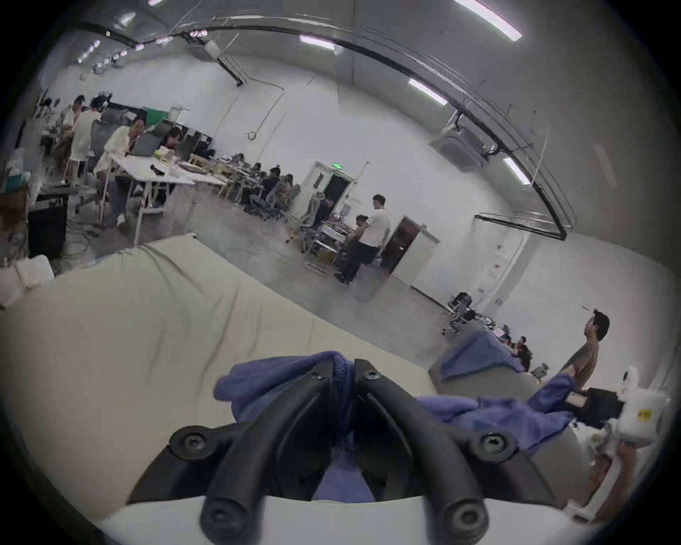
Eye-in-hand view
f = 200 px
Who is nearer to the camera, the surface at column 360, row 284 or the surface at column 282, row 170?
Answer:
The nearer one is the surface at column 360, row 284.
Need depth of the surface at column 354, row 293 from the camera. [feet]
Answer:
I'd estimate 11.8 ft.
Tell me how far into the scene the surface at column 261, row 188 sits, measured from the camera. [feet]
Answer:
Looks like 13.7 ft.
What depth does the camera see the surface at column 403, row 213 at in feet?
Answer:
Somewhere near 21.7 ft.
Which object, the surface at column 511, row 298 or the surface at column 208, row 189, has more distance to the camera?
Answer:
The surface at column 511, row 298 sits farther back.
